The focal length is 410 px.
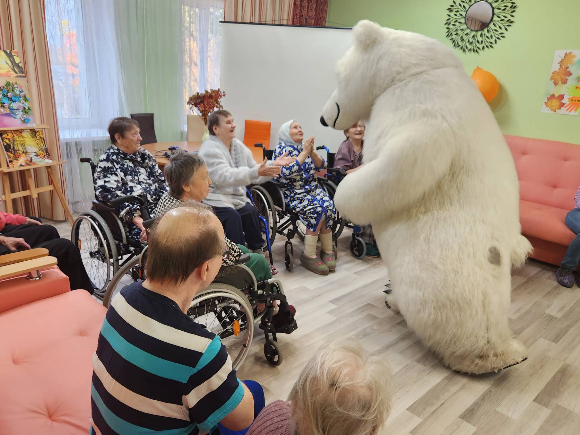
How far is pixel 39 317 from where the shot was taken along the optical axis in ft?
4.77

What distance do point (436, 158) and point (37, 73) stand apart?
3.40 meters

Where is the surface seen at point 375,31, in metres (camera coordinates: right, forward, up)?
(0.39, 1.91, 0.85)

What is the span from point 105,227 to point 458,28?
3.81 metres

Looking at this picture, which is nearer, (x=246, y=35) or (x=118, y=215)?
(x=118, y=215)

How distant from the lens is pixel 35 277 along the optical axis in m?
1.61

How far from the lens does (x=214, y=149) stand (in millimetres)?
2609

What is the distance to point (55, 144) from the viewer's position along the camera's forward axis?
3.63m

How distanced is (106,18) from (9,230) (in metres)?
2.60

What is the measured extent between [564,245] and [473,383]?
1.77m

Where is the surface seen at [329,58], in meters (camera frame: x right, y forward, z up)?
(0.37, 3.89, 1.49)

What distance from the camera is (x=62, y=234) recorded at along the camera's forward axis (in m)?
3.39

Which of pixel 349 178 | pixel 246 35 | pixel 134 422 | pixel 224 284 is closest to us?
pixel 134 422

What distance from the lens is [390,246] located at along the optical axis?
2.04 m

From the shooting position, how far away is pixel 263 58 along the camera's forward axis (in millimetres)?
4180

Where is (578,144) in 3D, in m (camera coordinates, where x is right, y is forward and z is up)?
(2.42, 3.56, 0.61)

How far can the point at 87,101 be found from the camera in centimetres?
392

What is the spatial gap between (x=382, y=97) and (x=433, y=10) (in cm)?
298

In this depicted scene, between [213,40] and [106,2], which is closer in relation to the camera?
[106,2]

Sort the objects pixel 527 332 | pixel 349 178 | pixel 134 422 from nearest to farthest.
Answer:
pixel 134 422 → pixel 349 178 → pixel 527 332

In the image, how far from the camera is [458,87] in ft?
6.10

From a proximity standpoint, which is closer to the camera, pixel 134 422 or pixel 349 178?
pixel 134 422

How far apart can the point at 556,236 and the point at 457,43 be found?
7.09ft
